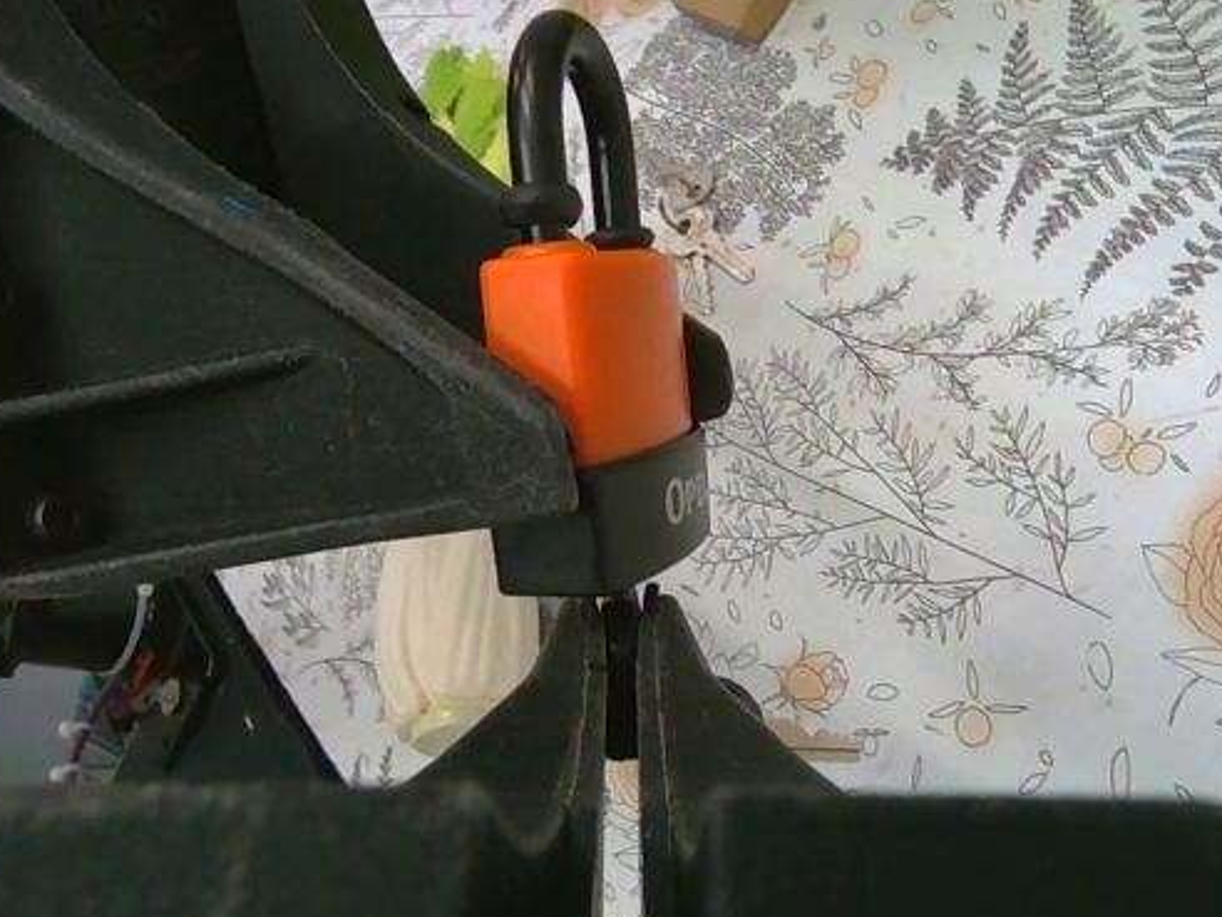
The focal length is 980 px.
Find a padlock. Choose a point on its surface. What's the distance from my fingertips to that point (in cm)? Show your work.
Where the fingertips would meet: pixel (630, 613), depth ≈ 14.9 cm
Padlock: pixel (579, 314), depth ≈ 11.5 cm
Ahead = object depth - fingertip depth = 11.5 - 14.9 = -3.4 cm
Right of the fingertips ≈ -0.6 cm
Down from the fingertips ≈ -4.0 cm
Total distance = √(ahead² + right² + down²) = √((-3.4)² + (-0.6)² + (-4.0)²) = 5.3 cm
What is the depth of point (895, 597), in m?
0.259
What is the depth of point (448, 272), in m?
0.166
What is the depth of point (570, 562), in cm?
11.7
